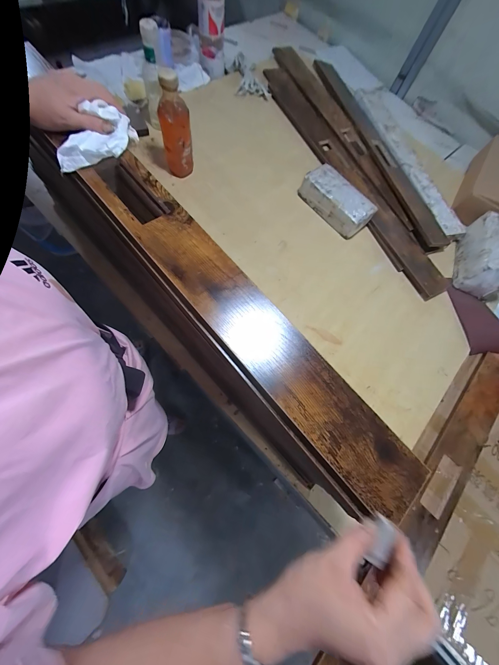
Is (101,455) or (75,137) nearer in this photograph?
(101,455)

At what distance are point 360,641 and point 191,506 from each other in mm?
1130

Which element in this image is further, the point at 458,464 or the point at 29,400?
the point at 458,464

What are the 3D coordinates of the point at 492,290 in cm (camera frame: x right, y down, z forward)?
(64.4, -11.2, 64.5)

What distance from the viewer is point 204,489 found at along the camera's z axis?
3.696ft

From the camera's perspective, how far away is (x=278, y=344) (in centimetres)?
30.5

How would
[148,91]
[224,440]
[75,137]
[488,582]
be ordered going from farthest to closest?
[224,440] > [148,91] > [488,582] > [75,137]

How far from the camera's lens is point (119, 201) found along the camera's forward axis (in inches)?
13.38

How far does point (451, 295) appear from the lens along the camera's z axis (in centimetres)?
68.4

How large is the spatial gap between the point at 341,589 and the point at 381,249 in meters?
0.73

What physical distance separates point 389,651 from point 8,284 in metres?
0.42

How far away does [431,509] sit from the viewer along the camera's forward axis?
0.48m

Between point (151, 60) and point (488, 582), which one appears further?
point (151, 60)

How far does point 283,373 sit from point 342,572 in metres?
0.18

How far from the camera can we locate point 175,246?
33.1cm

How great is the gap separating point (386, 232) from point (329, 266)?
219mm

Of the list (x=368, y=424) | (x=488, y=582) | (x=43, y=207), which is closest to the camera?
(x=368, y=424)

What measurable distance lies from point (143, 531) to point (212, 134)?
1.52 meters

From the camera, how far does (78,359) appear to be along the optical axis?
9.84 inches

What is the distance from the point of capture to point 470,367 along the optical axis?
24.11 inches

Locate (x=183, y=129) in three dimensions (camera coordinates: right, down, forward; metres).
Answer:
(-0.154, -0.477, 0.571)

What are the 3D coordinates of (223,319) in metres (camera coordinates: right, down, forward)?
(-0.033, -0.016, 0.304)

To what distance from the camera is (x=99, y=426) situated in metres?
0.24
